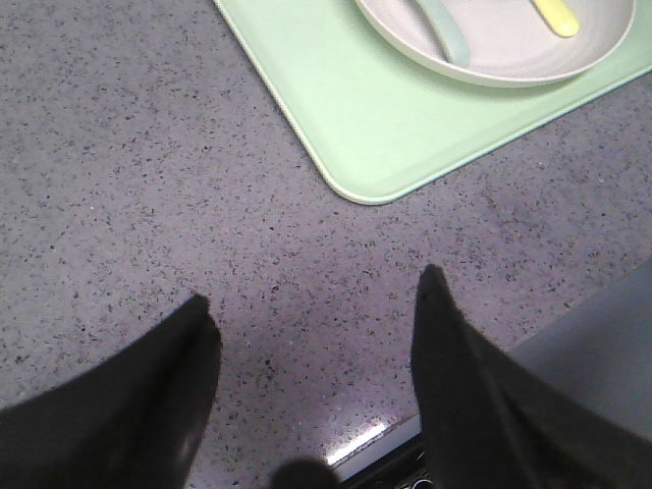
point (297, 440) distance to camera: 26.0 centimeters.
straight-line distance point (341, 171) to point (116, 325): 16.0 centimeters.
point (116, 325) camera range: 27.3 centimeters.
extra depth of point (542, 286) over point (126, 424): 23.5 centimeters.
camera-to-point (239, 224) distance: 30.4 centimeters.
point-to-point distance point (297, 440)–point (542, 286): 17.2 centimeters.
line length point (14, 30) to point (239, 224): 21.0 centimeters.
